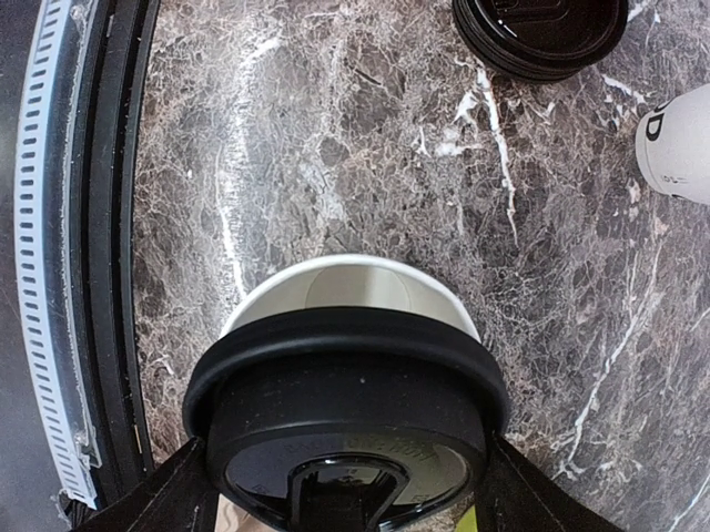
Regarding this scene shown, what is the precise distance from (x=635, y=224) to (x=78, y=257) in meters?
0.390

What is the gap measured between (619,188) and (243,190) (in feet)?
0.788

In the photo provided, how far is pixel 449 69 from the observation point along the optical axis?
0.643 feet

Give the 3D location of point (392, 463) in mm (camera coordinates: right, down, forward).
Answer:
(11, 47, 82)

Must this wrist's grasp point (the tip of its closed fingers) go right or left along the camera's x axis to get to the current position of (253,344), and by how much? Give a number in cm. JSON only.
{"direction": "left", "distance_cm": 2.0}

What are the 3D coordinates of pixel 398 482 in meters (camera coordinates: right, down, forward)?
(0.014, 0.054, 0.084)

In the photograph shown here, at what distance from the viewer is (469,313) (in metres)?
0.221

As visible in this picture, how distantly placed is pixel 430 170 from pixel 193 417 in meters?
0.176

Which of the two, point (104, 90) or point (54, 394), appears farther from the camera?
point (54, 394)

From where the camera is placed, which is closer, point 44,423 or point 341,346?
point 341,346

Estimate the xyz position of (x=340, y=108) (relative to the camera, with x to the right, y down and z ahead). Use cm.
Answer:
(-0.3, -9.0, 20.4)

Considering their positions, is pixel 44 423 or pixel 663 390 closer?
pixel 663 390

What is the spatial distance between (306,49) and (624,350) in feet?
0.967

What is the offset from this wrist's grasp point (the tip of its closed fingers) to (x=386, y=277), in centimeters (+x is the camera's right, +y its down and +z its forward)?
(2.4, -4.6, 12.5)

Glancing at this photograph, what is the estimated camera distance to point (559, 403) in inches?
9.04

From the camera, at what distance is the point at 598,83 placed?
7.47 inches

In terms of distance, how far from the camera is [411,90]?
0.656 ft

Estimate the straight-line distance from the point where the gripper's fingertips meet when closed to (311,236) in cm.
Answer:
14.4

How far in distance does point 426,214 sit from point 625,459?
10.96 inches

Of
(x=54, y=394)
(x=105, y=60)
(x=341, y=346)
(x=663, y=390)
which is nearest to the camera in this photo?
(x=341, y=346)

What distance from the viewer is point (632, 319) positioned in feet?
0.708

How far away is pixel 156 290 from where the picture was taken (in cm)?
22.9

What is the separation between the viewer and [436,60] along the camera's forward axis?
0.196 meters

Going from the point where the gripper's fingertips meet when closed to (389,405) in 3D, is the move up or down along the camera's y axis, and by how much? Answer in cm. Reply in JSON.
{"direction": "up", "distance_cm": 2.5}

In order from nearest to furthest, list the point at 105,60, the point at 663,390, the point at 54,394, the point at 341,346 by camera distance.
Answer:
the point at 341,346
the point at 105,60
the point at 663,390
the point at 54,394

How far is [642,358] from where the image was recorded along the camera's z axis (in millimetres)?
220

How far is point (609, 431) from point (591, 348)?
0.280 feet
